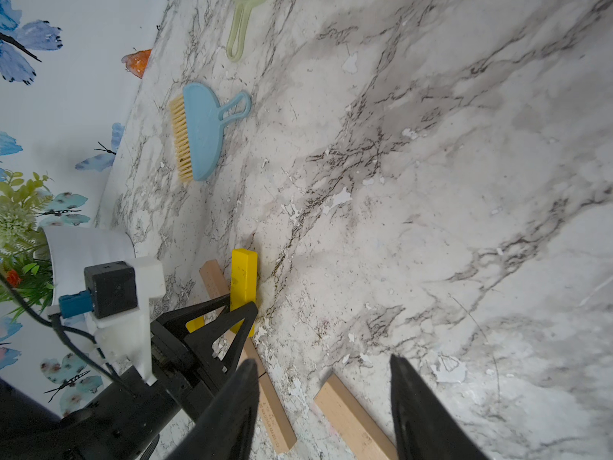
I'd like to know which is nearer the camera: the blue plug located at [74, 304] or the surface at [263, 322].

The blue plug located at [74, 304].

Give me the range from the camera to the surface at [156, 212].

44.7 centimeters.

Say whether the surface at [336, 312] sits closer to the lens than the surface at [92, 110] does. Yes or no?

Yes.

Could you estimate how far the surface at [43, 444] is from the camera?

16.2 centimeters.

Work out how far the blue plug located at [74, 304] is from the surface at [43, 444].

7.5 centimeters.

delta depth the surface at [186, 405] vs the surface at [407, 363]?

11.2 centimeters.

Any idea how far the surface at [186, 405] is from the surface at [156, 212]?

33.1 centimeters.

